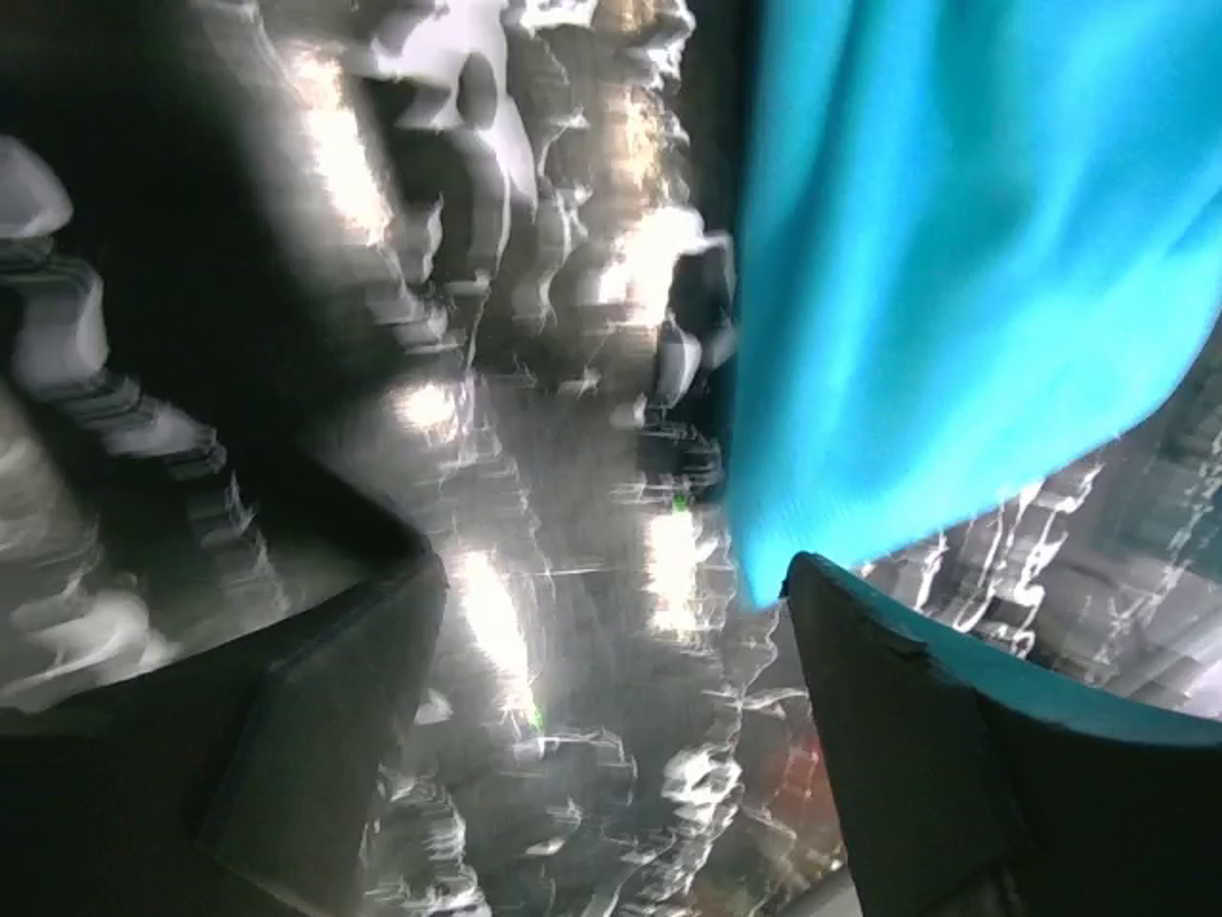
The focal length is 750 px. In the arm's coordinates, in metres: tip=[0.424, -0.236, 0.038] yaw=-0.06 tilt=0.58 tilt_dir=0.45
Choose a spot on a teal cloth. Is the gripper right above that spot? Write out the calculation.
Teal cloth: pixel (982, 230)
Going straight down, the gripper lands at: (559, 508)
Offset right in the image: about 0.078 m
Offset up in the image: about 0.059 m
Image right, in the arm's axes = (cos(yaw), sin(yaw)) = (cos(-0.06), sin(-0.06)) = (0.998, -0.060)
Image up, in the arm's axes = (-sin(yaw), cos(yaw)) = (0.060, 0.998)
Move = offset right * image right + offset up * image up = 0.078 * (0.998, -0.060) + 0.059 * (0.060, 0.998) = (0.081, 0.054) m
Target = tip + move = (0.424, -0.236) + (0.081, 0.054) = (0.505, -0.182) m
Length of the move = sqrt(0.081^2 + 0.054^2) = 0.097 m
Lined up (within 0.02 m)? 0.097 >= 0.02, so no
